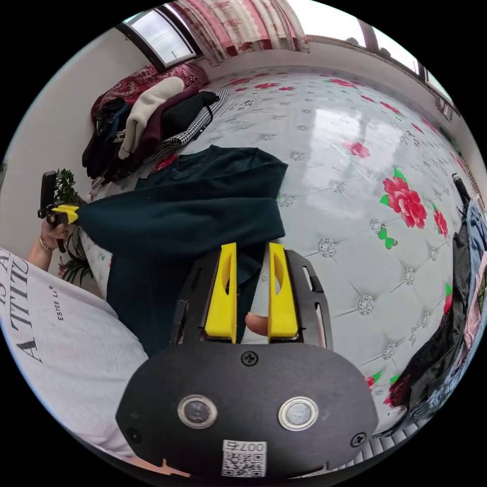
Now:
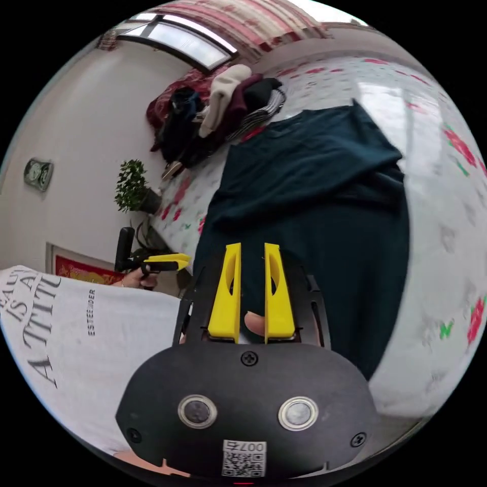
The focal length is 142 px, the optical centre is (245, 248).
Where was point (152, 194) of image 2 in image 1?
[82, 202]
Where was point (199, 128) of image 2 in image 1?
[119, 150]
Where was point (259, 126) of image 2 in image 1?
[172, 154]
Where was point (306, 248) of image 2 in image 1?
[167, 314]
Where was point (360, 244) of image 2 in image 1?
hidden
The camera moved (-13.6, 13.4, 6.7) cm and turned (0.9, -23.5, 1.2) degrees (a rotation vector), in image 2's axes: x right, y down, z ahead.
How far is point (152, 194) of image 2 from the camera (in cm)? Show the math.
Match in image 1: (82, 202)
Lens distortion: too large to triangulate
Depth by eye ~ 86.9 cm
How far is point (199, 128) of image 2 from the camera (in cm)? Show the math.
Match in image 1: (119, 150)
Lens distortion: too large to triangulate
Depth by eye ~ 47.3 cm
